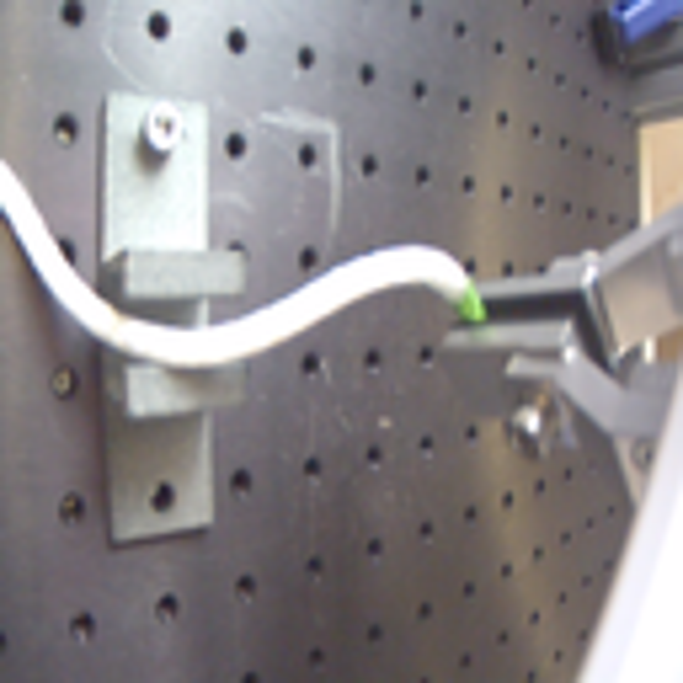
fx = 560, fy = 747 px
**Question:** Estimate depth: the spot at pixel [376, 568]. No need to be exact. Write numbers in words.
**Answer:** nineteen centimetres

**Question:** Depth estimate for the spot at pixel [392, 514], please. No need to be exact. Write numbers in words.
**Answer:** twenty centimetres

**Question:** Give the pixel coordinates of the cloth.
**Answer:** no cloth in this image

